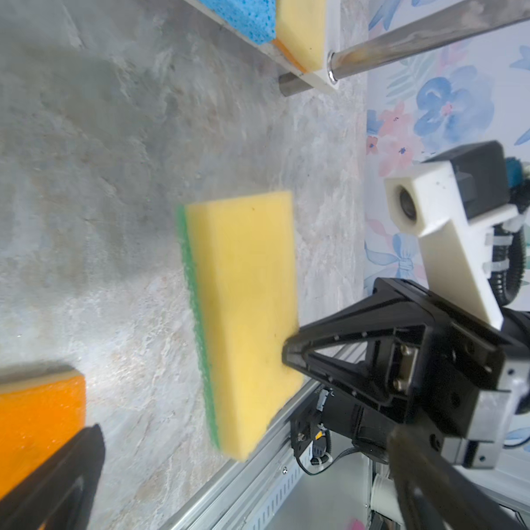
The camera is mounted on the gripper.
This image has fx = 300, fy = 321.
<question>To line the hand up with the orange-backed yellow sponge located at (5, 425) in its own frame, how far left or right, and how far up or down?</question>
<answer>Left by 13.1 cm, then down by 5.7 cm.</answer>
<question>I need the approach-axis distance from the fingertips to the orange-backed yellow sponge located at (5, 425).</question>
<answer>5.1 cm.</answer>
